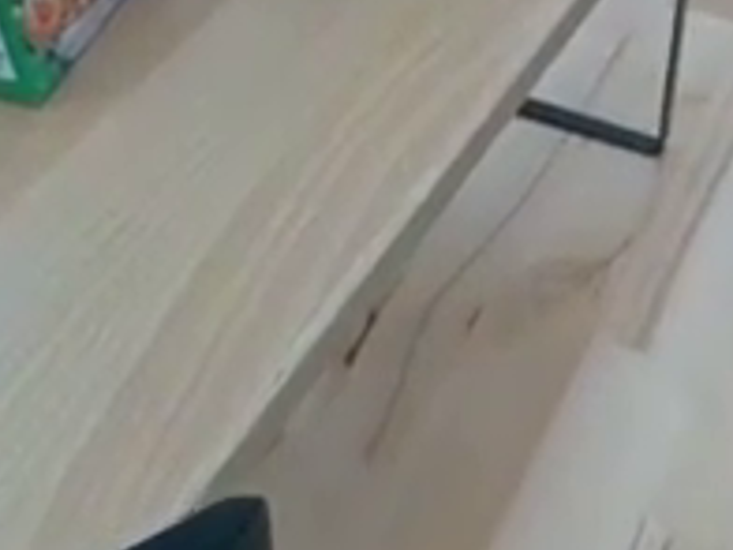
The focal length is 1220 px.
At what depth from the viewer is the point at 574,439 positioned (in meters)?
0.43

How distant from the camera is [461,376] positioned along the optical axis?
0.45m

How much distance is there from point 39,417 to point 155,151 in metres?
0.09

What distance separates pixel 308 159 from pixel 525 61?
68 millimetres

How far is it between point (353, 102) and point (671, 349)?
189 mm

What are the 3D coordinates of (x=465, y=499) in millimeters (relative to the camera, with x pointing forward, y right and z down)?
(413, 35, 77)

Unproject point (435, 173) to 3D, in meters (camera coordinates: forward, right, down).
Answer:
(0.304, 0.018, -0.025)

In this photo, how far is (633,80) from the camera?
56.9 centimetres

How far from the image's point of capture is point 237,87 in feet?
1.09

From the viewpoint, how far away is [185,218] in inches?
11.80

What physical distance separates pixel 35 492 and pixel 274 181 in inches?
3.90

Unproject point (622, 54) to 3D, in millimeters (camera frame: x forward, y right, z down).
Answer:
(583, 125, -107)

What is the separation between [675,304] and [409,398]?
0.370 ft

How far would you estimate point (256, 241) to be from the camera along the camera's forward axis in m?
0.29

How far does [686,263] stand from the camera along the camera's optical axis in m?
0.48

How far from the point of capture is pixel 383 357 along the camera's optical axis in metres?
0.46

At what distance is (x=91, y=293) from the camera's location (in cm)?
28.5
